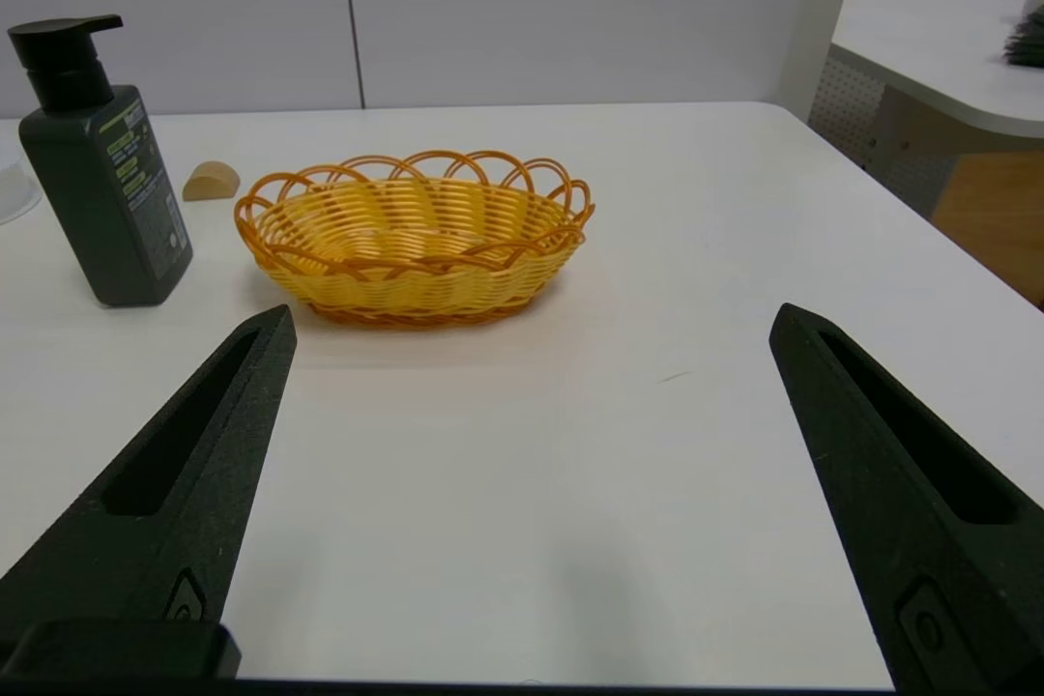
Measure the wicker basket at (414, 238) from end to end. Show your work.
Physical span ~ 15.8 cm
Edge pixels: (251, 251), (584, 229)
Span in the image = sqrt((584 - 251)**2 + (251 - 229)**2) = 334 px
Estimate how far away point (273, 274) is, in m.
0.297
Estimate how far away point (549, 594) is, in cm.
20.2
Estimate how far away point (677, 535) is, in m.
0.219
